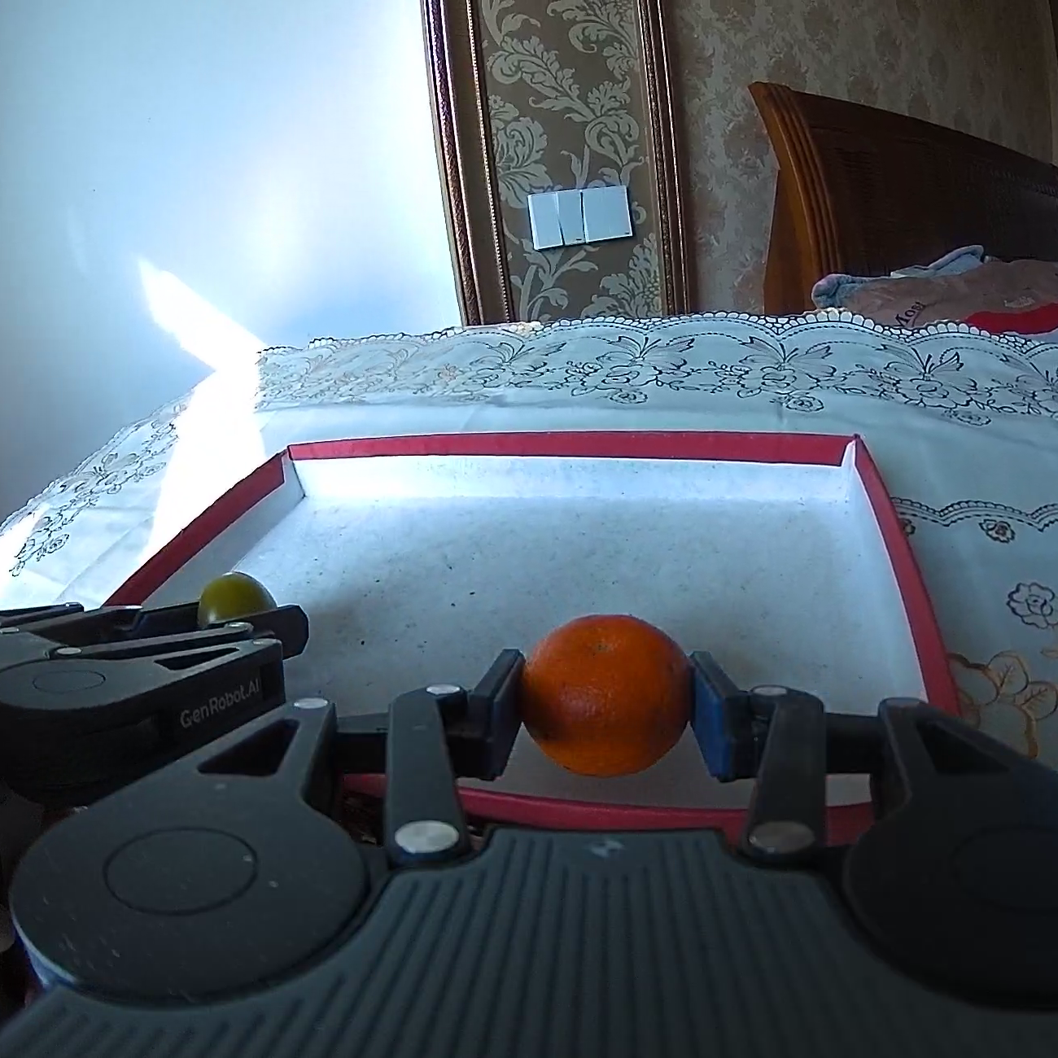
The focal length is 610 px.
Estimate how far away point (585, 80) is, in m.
0.77
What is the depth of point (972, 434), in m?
0.33
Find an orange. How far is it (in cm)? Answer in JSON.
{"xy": [606, 684], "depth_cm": 11.9}
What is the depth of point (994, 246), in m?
1.35
